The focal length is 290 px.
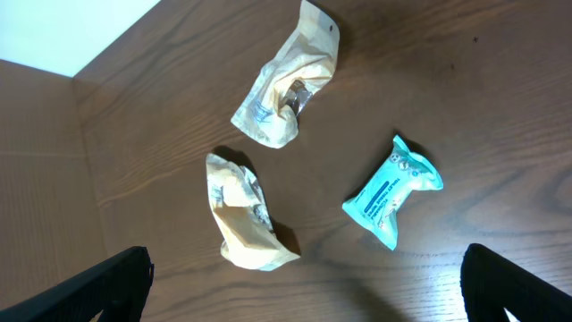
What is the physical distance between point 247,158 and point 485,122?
34.6 cm

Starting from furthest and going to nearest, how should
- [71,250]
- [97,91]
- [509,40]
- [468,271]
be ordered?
[97,91], [71,250], [509,40], [468,271]

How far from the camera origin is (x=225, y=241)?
48.3 cm

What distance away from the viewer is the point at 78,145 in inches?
27.60

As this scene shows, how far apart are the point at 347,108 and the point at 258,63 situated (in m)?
0.177

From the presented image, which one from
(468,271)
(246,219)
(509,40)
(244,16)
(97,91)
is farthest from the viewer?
(97,91)

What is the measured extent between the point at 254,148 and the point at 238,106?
0.080 metres

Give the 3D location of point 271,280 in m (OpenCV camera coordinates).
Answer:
(-0.027, 0.194, 0.474)

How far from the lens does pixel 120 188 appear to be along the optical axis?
2.132 feet

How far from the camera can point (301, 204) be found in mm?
451

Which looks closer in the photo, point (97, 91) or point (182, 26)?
point (182, 26)

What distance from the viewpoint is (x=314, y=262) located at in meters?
0.441

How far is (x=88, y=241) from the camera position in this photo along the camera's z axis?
25.53 inches

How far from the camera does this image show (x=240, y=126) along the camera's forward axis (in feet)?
1.605

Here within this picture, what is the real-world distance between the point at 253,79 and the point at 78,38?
1.464ft

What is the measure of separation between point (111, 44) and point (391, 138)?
66.9 centimetres

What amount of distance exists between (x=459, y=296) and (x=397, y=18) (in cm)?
36.9

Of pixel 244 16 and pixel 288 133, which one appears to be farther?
pixel 244 16

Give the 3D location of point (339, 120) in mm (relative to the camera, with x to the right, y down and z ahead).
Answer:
(75, -60, 427)

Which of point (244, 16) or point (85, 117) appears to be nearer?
point (244, 16)

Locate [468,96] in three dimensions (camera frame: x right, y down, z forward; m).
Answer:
(0.222, -0.080, 0.354)

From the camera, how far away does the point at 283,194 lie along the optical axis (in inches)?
18.35

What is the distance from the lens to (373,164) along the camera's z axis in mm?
404
